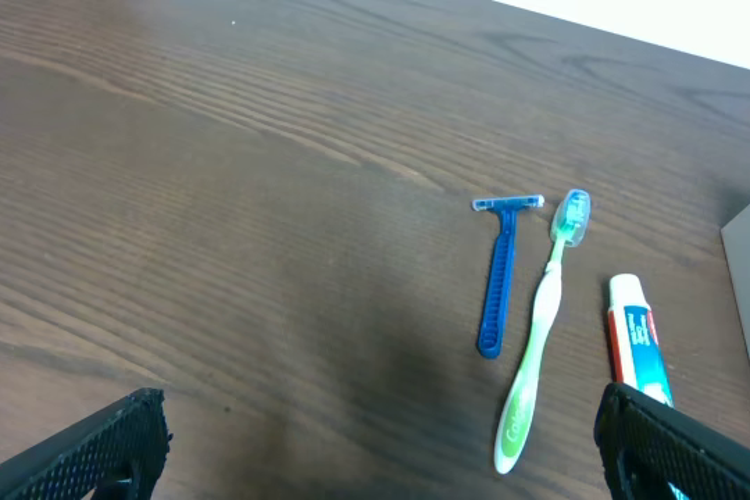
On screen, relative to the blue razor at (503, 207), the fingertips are lower.
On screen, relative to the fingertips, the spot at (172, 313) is higher.
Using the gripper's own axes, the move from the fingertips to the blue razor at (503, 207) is 8.7 cm right, 3.3 cm down and 20.9 cm forward.
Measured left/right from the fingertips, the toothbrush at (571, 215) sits 12.7 cm right.
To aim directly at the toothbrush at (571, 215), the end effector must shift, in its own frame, down.
